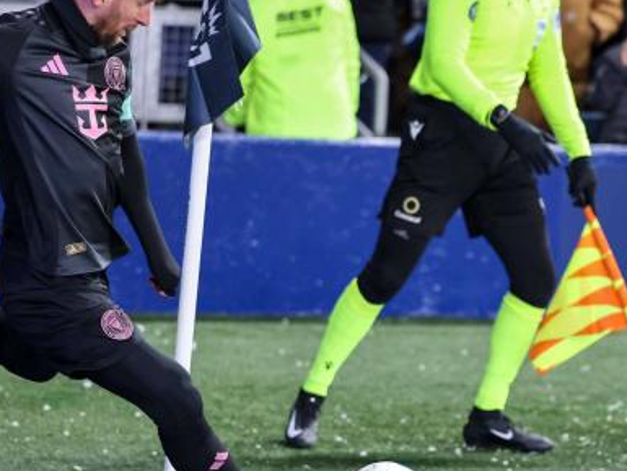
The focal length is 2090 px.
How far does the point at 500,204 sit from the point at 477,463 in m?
1.16

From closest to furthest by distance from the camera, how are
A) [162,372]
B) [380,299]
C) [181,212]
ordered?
[162,372]
[380,299]
[181,212]

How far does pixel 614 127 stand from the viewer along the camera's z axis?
47.7ft

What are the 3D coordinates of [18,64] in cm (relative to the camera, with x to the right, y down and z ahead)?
(-90, -52, 642)

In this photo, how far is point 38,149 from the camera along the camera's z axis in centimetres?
643

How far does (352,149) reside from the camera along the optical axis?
13.5m

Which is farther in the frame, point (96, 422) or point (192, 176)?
point (96, 422)

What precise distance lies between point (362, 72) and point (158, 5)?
66.3 inches

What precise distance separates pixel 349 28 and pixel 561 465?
5.21 meters

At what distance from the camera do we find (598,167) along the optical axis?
1385cm

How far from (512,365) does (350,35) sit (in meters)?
4.68

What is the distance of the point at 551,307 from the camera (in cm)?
964

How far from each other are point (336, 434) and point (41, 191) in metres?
3.44

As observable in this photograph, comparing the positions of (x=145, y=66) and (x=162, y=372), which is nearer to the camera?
(x=162, y=372)

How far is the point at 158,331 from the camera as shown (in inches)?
495

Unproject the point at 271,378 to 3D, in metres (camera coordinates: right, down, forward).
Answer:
(-0.22, 0.76, 11.12)

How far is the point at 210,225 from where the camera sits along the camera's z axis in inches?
521

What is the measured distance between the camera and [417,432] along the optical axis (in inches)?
383

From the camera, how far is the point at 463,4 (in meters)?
9.04

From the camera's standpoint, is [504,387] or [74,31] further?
[504,387]

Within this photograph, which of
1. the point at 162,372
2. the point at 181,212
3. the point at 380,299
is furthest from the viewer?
the point at 181,212

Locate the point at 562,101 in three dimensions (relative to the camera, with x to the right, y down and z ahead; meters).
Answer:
(1.11, -0.59, 9.31)

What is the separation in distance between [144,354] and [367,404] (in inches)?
163
